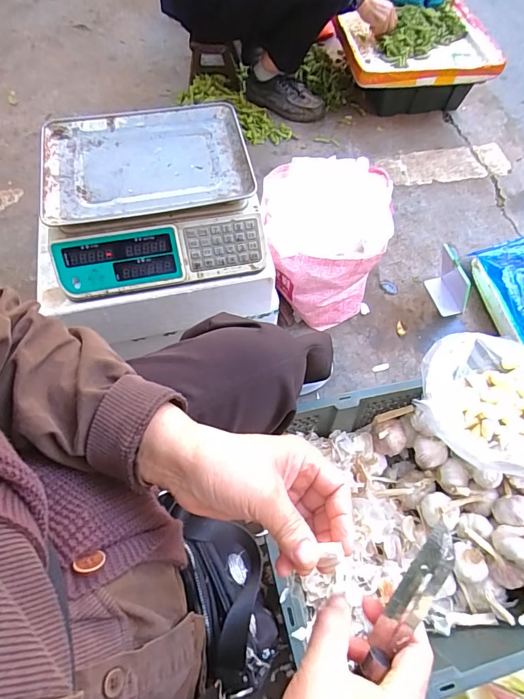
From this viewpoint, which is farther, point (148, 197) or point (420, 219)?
point (420, 219)

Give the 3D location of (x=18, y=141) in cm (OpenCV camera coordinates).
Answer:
(-70.8, -60.6, 120.8)

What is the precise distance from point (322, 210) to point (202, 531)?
65.5cm

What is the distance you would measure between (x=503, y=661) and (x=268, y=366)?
0.438 m

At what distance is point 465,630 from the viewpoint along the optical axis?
0.561m

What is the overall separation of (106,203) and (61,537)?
1.721ft

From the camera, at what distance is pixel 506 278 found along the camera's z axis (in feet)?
3.283

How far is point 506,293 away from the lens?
98.0 cm

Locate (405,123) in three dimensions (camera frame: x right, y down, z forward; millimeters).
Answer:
(488, -771, 1358)

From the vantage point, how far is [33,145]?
1.189 metres

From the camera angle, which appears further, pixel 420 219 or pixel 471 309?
pixel 420 219

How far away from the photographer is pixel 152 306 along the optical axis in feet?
2.341

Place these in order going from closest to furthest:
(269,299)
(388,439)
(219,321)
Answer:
(219,321)
(388,439)
(269,299)

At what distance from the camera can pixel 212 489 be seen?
26.6 centimetres

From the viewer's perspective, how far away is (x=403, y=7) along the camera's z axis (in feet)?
4.157

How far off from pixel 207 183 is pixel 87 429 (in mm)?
516

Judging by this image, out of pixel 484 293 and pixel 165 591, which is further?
pixel 484 293

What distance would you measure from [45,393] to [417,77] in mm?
1363

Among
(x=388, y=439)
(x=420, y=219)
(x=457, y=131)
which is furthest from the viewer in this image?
(x=457, y=131)

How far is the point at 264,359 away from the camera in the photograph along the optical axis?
16.69 inches

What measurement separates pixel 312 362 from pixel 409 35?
1.282 m

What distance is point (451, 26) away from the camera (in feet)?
4.277

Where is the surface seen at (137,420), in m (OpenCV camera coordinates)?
(-0.081, 0.046, 0.281)
